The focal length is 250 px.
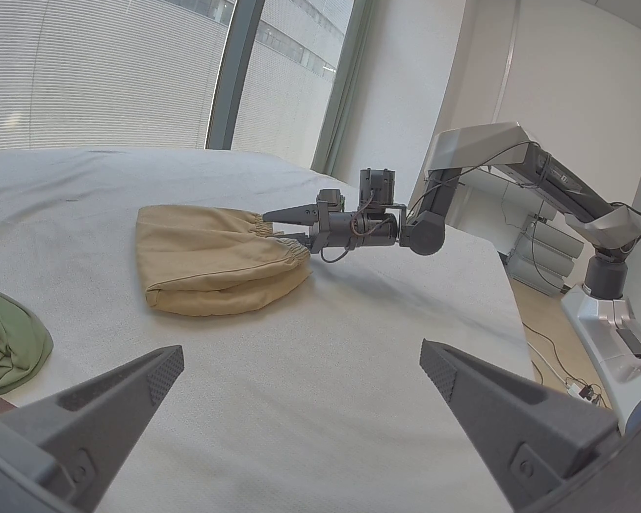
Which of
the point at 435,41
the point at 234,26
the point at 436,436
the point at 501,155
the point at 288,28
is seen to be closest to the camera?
the point at 436,436

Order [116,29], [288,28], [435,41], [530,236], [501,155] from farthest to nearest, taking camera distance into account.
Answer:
1. [530,236]
2. [435,41]
3. [288,28]
4. [116,29]
5. [501,155]

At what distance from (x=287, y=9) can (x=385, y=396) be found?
1.99 metres

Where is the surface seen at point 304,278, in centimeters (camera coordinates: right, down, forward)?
(-2.3, 3.2, 38.1)

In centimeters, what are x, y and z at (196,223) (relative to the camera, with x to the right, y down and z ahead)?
(-20.4, -5.2, 38.6)

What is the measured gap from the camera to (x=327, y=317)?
35.0cm

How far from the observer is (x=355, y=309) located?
0.38m

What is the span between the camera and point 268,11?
1083 millimetres

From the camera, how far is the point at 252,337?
0.28m

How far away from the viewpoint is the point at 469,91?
197.1cm

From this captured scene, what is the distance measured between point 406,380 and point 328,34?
2322 mm

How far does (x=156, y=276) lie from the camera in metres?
0.25

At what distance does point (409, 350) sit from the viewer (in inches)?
13.14

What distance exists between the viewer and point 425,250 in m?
0.38

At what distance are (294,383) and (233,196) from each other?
0.54m

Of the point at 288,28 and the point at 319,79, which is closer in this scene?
the point at 288,28

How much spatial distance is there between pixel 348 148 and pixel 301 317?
1989 millimetres

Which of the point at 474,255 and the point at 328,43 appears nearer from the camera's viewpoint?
the point at 474,255

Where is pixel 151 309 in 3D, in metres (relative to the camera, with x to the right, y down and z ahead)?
(-0.189, 0.065, 0.251)

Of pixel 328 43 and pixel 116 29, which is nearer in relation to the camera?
pixel 116 29

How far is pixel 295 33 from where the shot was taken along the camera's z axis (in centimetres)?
133.8

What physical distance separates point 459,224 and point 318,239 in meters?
2.52

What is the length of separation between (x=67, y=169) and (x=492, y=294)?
116.8cm
